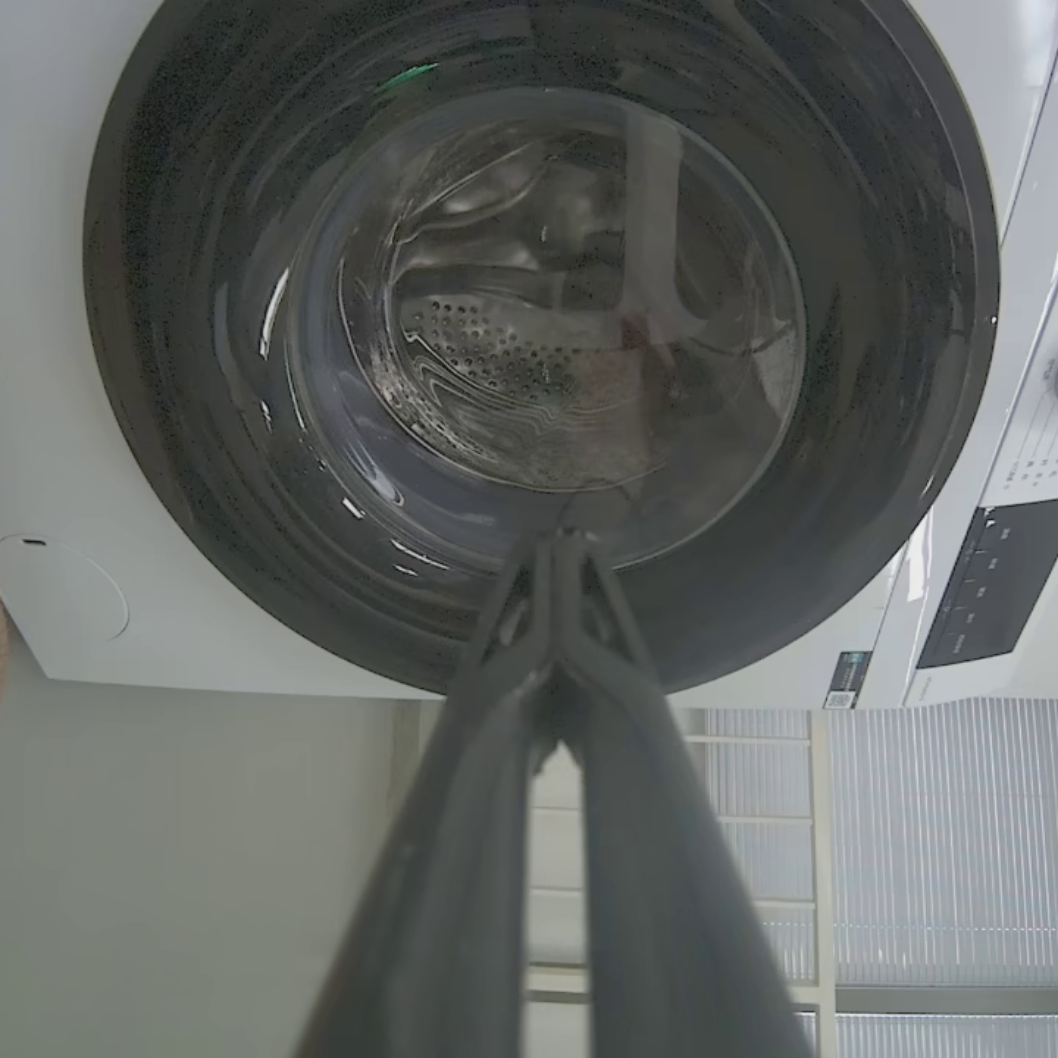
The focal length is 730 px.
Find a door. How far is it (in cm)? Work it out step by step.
Pixel: (194, 366)
Edge pixels: (94, 346), (989, 346)
Size in the image = 989 - 94 = 895 px
Physical size ≈ 50.6 cm
Distance from the camera = focal length * physical size / size in the image = 730 * 50.6 / 895 = 41.3 cm
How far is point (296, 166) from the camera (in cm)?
38.1
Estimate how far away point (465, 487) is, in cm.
56.4
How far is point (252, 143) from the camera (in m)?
0.362
